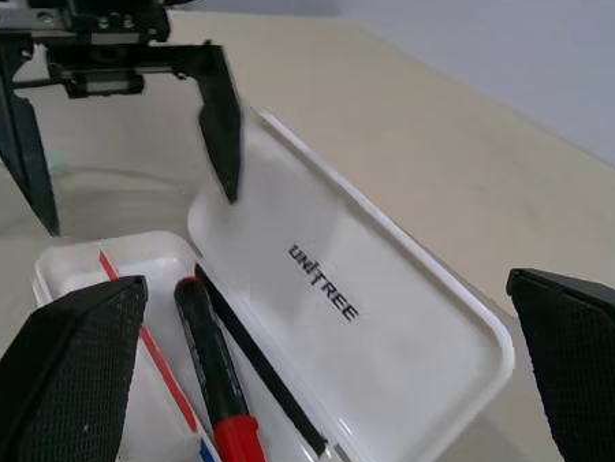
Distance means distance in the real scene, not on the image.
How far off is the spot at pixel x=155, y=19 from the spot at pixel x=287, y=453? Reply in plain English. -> The distance separating the spot at pixel x=287, y=453 and the spot at pixel x=155, y=19 is roughly 20cm.
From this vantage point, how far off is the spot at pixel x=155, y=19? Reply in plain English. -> Relative to the camera, the spot at pixel x=155, y=19 sits at a depth of 22cm.
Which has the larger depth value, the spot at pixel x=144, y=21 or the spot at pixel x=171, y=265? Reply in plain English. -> Measured from the camera, the farther of the spot at pixel x=144, y=21 and the spot at pixel x=171, y=265 is the spot at pixel x=171, y=265.
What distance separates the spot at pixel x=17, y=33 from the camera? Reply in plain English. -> The estimated depth of the spot at pixel x=17, y=33 from the camera is 21cm.
